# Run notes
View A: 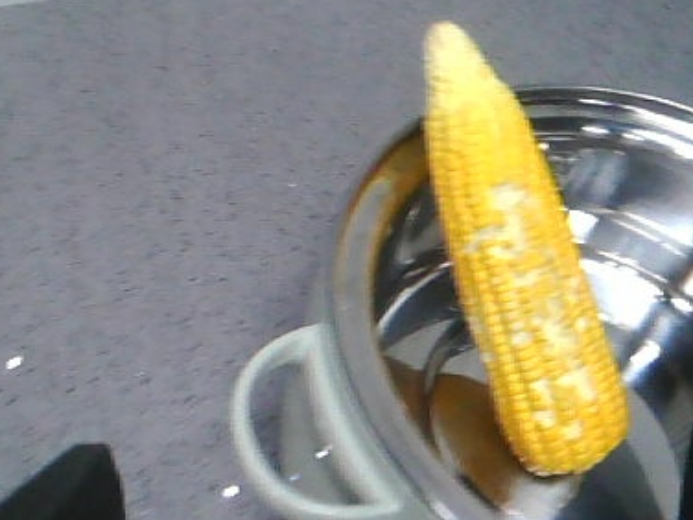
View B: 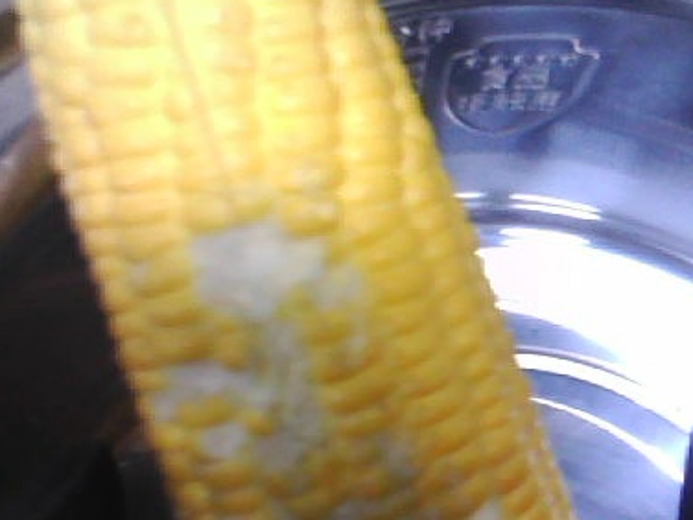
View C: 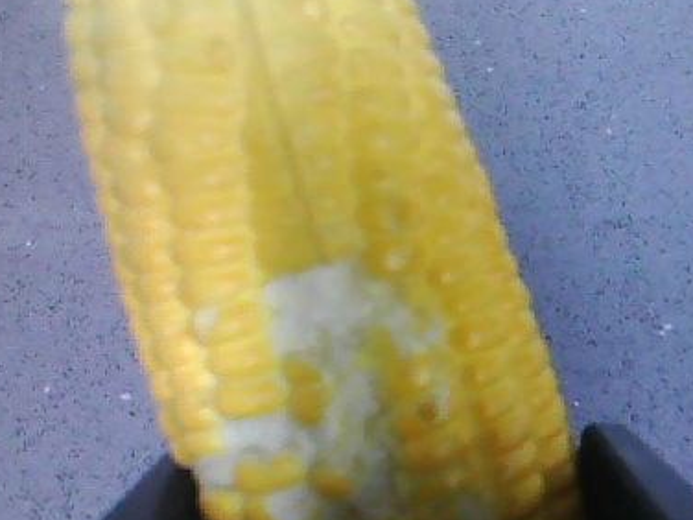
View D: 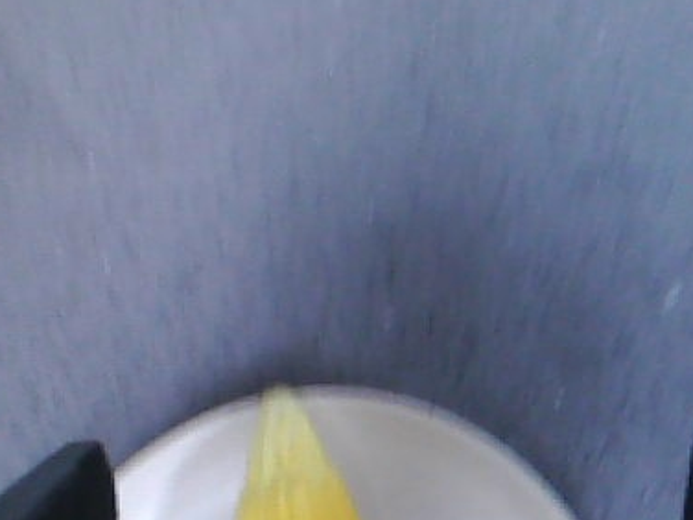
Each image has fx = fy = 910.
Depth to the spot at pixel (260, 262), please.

37.8 cm

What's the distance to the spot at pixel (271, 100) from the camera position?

42.0 cm

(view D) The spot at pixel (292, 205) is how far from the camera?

39.0 cm

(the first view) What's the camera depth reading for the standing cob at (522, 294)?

33.2 cm

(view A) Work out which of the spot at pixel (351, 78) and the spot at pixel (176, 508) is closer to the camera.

The spot at pixel (176, 508)

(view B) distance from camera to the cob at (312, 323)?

8.9 cm

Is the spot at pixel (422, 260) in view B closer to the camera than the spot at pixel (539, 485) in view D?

Yes

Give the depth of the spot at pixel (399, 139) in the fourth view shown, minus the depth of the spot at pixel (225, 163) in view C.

30.7 cm

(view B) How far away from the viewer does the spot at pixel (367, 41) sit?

10.0 cm

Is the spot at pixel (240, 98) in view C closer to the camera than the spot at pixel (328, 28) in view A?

Yes

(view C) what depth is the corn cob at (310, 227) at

9.4 cm

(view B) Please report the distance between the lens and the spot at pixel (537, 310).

19.1 cm

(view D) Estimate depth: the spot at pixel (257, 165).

40.4 cm

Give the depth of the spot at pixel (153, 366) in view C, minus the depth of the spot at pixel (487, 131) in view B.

-6.3 cm

